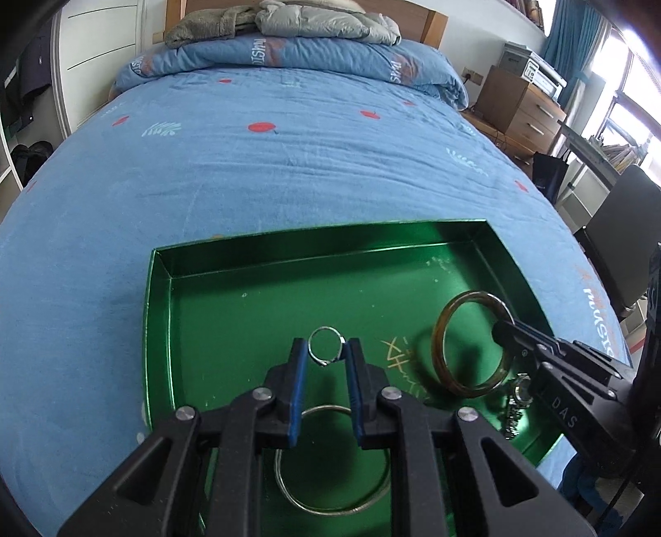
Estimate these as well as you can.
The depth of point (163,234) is 19 cm.
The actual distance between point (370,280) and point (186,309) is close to 14 cm.
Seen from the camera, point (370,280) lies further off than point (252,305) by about 3 cm.
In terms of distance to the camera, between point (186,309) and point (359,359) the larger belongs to point (186,309).
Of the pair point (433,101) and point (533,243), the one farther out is point (433,101).
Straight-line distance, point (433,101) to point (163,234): 104 cm.
